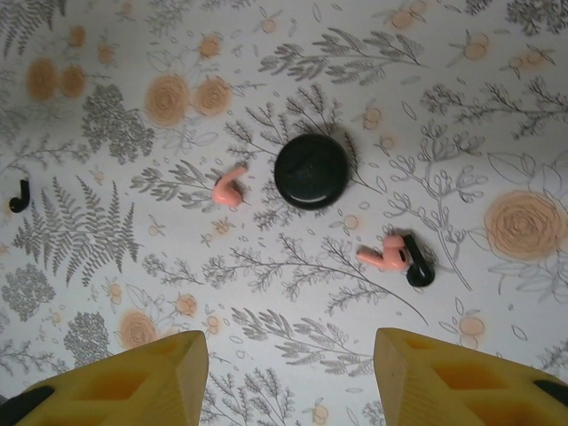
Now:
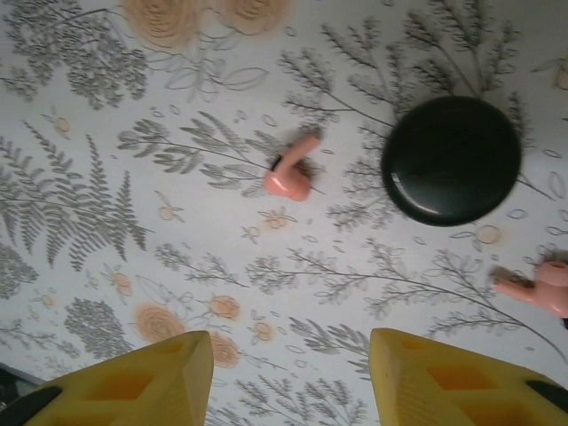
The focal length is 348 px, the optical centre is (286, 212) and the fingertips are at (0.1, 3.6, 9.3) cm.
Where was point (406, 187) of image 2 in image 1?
[287, 186]
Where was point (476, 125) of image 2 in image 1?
[317, 144]
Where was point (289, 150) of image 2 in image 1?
[227, 174]
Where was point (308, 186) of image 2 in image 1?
[239, 199]
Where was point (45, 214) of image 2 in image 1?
[73, 240]
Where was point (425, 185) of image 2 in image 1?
[295, 182]
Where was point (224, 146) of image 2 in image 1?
[193, 180]
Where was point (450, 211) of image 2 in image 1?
[313, 198]
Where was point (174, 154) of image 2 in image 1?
[163, 188]
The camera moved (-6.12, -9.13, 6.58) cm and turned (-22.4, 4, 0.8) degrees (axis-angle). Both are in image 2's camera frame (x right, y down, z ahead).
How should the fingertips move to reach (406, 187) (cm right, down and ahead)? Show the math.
Same point in image 1: (287, 186)
Lens distortion: small
With the camera's turn undone = (287, 186) rotated by (22.4, -4, -0.8) degrees = (260, 37)
Parallax in y = 37 - 187 = -150 px
Pixels from centre = 37 - 212 = -175 px
Depth = (focal length * move down - pixels from centre * move ahead) / parallax = (348 * (-9.13) - (-175) * 6.58) / (-150) = (-3177.24 - (-1151.5)) / (-150) = -2025.74 / (-150) = 13.5 cm
Right of the camera = (x - centre x) * depth / focal length = (406 - 286) * 13.5 / 348 = 4.7 cm
Down from the camera = (y - centre y) * depth / focal length = (187 - 212) * 13.5 / 348 = -1.0 cm
Offset = (right, down, depth) - fingertips = (4.7, -1.0, 13.5) - (0.1, 3.6, 9.3) = (4.6, -4.6, 4.2) cm
If I closed now, would that point be between the fingertips? no
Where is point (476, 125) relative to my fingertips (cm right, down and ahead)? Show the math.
Same point in image 1: (317, 144)
Lens distortion: small
With the camera's turn undone = (317, 144) rotated by (22.4, -4, -0.8) degrees = (293, -18)
Parallax in x = 293 - 476 = -183 px
Pixels from centre = 293 - 286 = 7 px
Depth = (focal length * move right - pixels from centre * move ahead) / parallax = (348 * (-6.12) - 7 * 6.58) / (-183) = (-2129.76 - 46.06) / (-183) = -2175.82 / (-183) = 11.9 cm
Right of the camera = (x - centre x) * depth / focal length = (476 - 286) * 11.9 / 348 = 6.5 cm
Down from the camera = (y - centre y) * depth / focal length = (125 - 212) * 11.9 / 348 = -3.0 cm
Offset = (right, down, depth) - fingertips = (6.5, -3.0, 11.9) - (0.1, 3.6, 9.3) = (6.4, -6.6, 2.6) cm
If I closed now, would that point be between the fingertips? no
